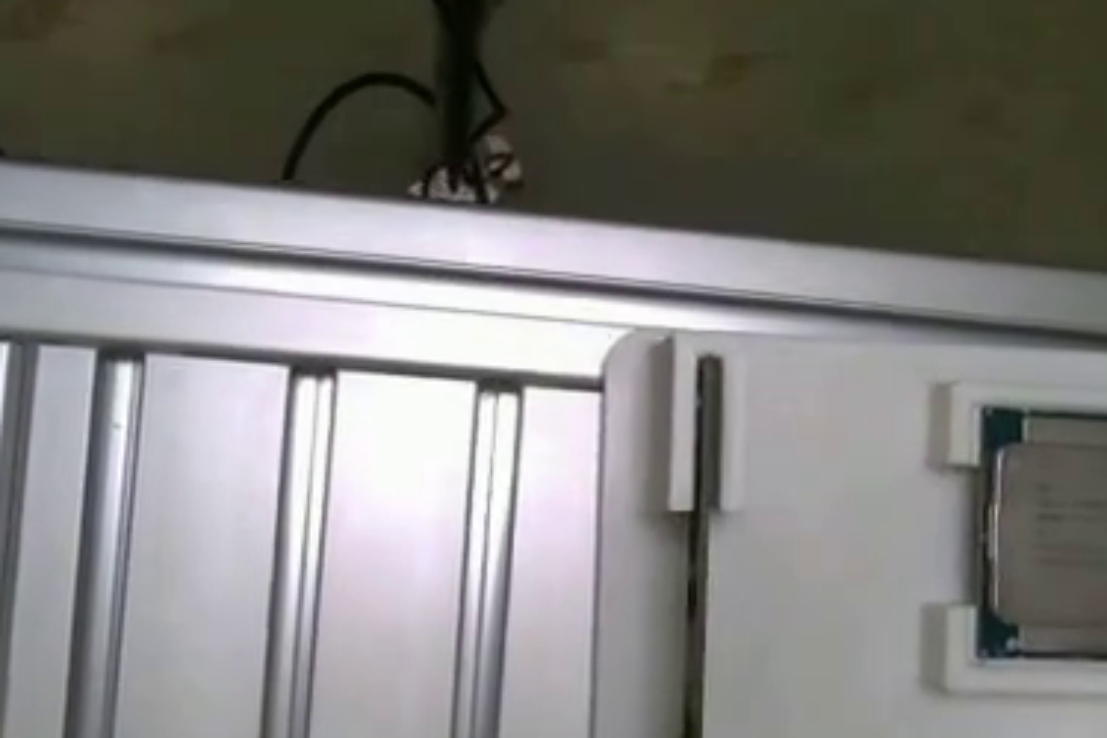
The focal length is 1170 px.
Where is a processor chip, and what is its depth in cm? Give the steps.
Location: (1081, 500)
Endpoints: (1079, 658), (1086, 419)
Apparent size = sqrt((1086 - 1079)^2 + (658 - 419)^2) = 239 px
Physical size: about 5.0 cm
Distance = focal length * physical size / apparent size = 1170 * 5.0 / 239 = 24.5 cm
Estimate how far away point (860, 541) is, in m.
0.25
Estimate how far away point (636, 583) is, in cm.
24.4
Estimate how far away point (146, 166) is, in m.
1.09
